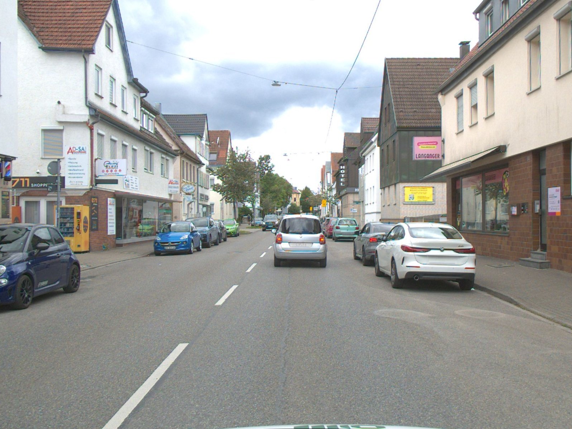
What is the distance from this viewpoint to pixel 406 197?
1464 inches

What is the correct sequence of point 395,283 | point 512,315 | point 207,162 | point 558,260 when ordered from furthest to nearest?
point 207,162, point 558,260, point 395,283, point 512,315

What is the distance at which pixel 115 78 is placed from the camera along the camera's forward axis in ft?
96.8

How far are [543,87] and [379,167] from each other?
33.0m

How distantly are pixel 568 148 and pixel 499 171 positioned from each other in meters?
5.08

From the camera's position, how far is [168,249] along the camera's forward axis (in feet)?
84.8

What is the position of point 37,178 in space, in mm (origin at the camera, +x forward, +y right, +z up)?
(25865, -10946, 1496)

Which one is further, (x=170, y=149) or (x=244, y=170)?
(x=244, y=170)

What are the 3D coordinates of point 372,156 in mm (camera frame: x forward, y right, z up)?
(50595, 7626, 4860)

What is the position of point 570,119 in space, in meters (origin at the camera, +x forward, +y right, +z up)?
(13.68, 6.87, 2.20)

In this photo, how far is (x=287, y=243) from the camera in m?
17.2

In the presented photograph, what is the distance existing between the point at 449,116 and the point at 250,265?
1161cm

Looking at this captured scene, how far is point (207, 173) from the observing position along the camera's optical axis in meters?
59.7

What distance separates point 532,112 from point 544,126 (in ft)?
2.81

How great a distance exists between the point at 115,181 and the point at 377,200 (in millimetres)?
26511

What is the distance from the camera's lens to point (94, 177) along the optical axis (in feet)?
86.0

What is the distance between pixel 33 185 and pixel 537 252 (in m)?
20.8

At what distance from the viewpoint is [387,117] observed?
41348mm

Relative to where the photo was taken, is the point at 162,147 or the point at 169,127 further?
the point at 169,127

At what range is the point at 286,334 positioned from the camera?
7.63 metres

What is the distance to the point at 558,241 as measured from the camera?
14.6 m

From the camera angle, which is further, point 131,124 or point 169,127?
point 169,127

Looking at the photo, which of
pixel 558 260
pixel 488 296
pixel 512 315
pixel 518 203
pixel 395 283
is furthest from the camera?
pixel 518 203
